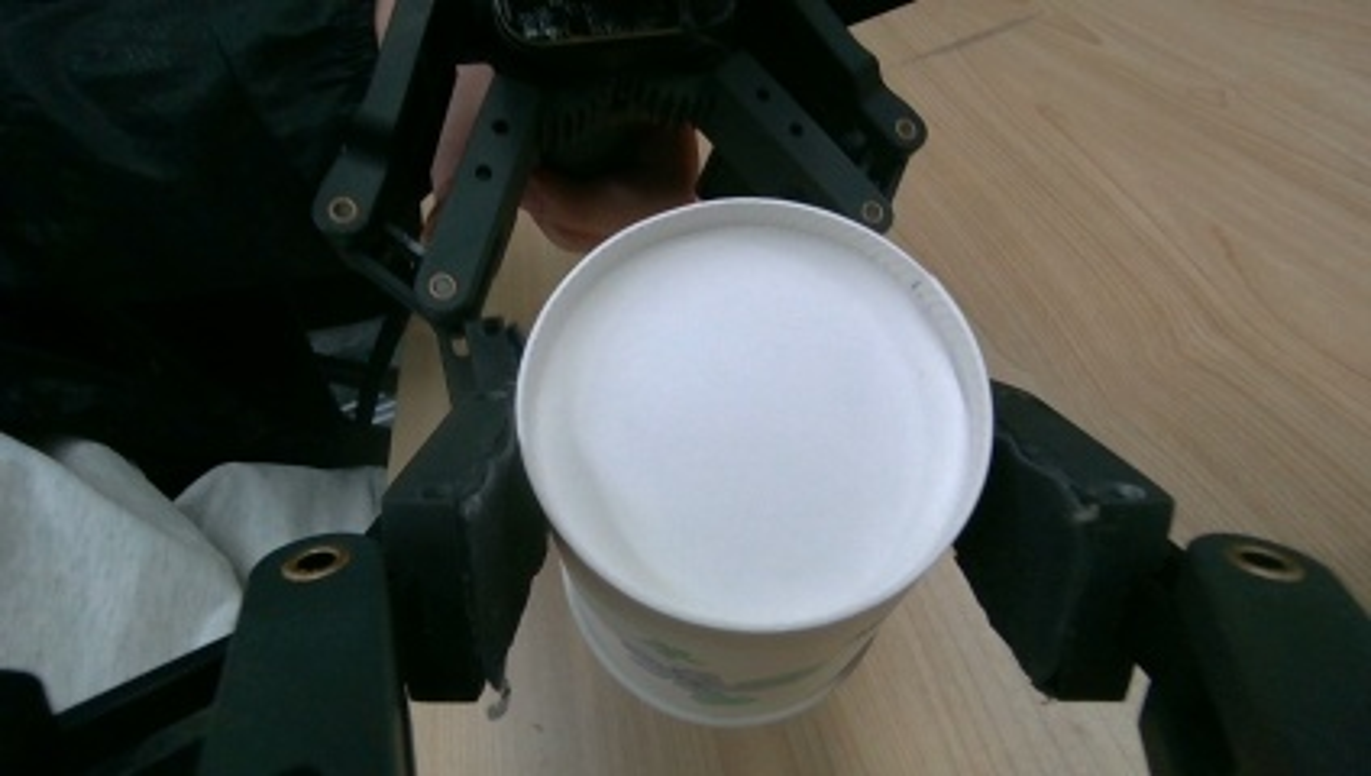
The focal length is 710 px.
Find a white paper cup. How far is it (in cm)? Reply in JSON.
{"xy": [755, 412], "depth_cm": 7.9}
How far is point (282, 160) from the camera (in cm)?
26.9
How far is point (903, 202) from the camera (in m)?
0.331
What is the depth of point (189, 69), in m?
0.250
